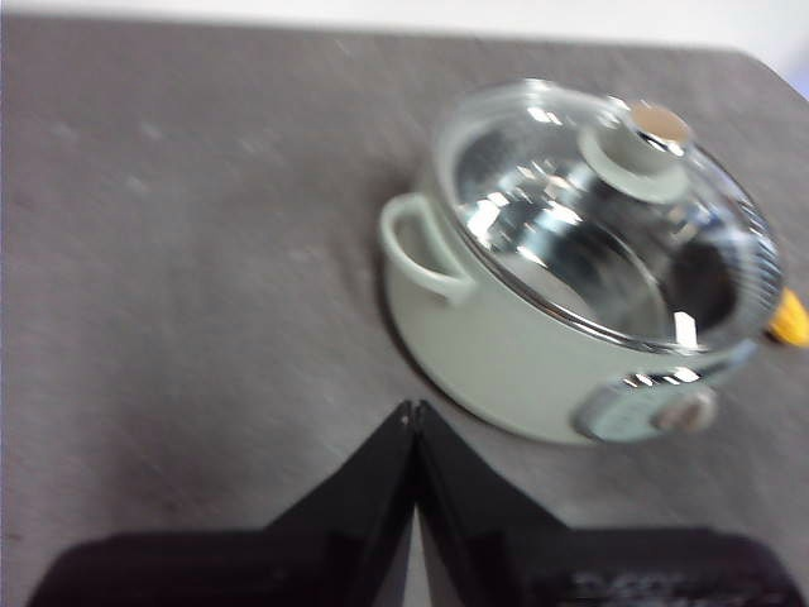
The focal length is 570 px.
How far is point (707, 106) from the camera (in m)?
0.819
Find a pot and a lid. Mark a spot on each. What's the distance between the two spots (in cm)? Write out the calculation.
Pot: pixel (583, 275), depth ≈ 48.3 cm
Lid: pixel (563, 220), depth ≈ 46.5 cm
Gap in the image plane ≈ 4.8 cm
Depth gap = 48.3 − 46.5 = 1.8 cm
Distance = √(gap in the image plane² + depth gap²) = √(4.8² + 1.8²) = 5.1 cm
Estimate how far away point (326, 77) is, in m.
0.630
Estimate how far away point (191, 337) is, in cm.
39.4
